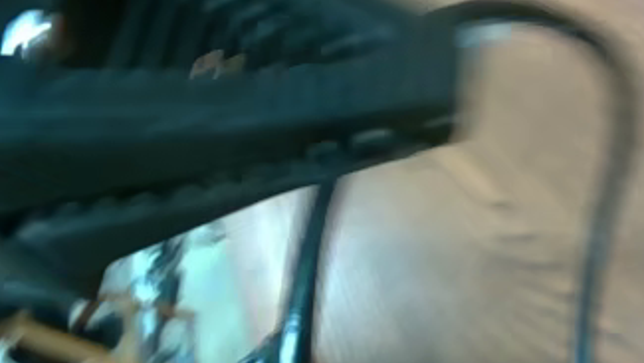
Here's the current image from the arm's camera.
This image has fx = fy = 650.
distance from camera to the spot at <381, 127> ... 3.9 inches.
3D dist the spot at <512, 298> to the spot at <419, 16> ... 13.5 inches.
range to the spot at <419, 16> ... 4.0 inches.
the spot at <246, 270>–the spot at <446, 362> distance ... 11.3 inches.
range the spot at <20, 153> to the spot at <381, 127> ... 2.0 inches.
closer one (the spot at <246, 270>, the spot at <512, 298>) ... The spot at <512, 298>.
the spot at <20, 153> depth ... 3.4 inches.
